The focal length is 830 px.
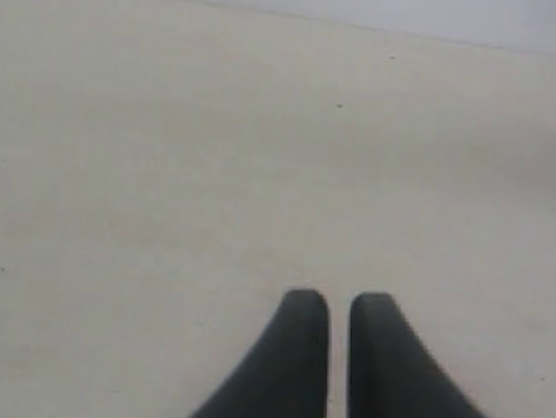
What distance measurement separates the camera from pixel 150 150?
46.8cm

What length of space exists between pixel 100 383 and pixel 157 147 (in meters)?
0.176

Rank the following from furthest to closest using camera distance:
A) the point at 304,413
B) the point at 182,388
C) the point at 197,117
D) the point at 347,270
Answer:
the point at 197,117, the point at 347,270, the point at 182,388, the point at 304,413

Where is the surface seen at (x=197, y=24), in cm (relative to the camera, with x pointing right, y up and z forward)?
(-5.9, 13.8, 61.9)

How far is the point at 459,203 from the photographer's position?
46.3cm

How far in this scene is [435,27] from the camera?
25.78 inches

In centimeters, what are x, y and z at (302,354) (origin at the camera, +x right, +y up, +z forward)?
(0.3, -1.7, 9.6)

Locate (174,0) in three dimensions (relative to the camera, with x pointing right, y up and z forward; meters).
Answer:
(-0.080, 0.162, 0.649)

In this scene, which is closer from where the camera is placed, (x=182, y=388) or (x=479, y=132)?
(x=182, y=388)

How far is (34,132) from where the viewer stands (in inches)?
18.45

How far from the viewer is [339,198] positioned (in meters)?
0.451

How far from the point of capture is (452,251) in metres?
0.424

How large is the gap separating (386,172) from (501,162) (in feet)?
0.262

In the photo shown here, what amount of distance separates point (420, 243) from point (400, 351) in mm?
336

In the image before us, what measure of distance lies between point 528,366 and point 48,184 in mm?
249

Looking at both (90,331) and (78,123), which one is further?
(78,123)

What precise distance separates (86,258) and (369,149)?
0.624 feet

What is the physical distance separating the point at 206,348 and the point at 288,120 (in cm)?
20.4

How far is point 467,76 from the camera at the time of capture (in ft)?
1.979

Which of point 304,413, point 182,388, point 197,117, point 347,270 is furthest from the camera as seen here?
point 197,117

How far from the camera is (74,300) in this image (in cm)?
36.2

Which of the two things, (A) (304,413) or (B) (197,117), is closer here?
(A) (304,413)

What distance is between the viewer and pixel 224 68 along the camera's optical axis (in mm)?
564
